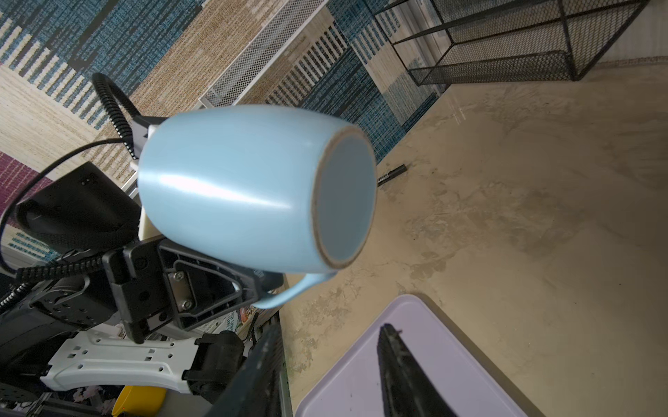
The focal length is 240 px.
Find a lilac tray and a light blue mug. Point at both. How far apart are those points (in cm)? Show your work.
Lilac tray: at (346, 393), depth ≈ 33.7 cm
Light blue mug: at (256, 187), depth ≈ 8.4 cm
Offset across the image ≈ 26.3 cm
Depth offset = 33.7 - 8.4 = 25.3 cm
Straight-line distance = √(offset across the image² + depth offset²) = √(26.3² + 25.3²) = 36.5 cm
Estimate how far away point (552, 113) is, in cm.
37.5
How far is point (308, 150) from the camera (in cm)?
8.0
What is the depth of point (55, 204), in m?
0.183
